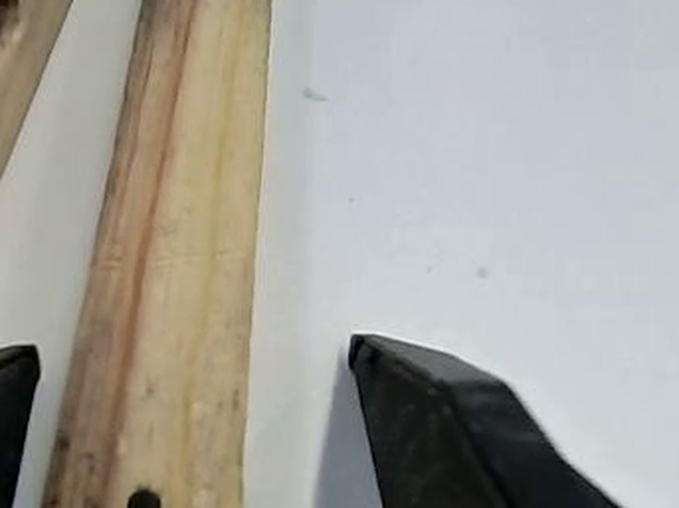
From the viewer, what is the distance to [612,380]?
4.57 inches

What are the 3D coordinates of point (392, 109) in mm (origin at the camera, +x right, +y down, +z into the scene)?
(11, -30, 135)

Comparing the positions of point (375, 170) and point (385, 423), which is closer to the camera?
point (385, 423)

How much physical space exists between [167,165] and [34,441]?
0.177 ft

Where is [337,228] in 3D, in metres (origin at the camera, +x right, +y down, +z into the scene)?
(-0.001, -0.005, 0.120)

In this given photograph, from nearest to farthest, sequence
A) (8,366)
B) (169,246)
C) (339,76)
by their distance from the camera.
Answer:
1. (8,366)
2. (169,246)
3. (339,76)

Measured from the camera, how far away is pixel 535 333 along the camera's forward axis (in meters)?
0.12

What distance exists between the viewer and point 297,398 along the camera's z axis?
10.4 cm

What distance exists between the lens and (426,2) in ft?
0.49

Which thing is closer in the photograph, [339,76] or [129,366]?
[129,366]

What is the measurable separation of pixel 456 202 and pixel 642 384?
0.148 feet

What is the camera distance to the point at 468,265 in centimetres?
12.1

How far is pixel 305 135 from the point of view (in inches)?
5.09

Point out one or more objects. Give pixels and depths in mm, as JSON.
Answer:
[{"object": "loose crossbar", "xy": [183, 165], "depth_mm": 107}, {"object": "loose leg", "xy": [163, 244], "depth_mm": 100}]

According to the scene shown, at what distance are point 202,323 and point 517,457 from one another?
4.8cm

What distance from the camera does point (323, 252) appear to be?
11.8 centimetres

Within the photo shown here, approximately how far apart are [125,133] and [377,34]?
0.211 ft

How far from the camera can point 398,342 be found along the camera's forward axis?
0.09 metres
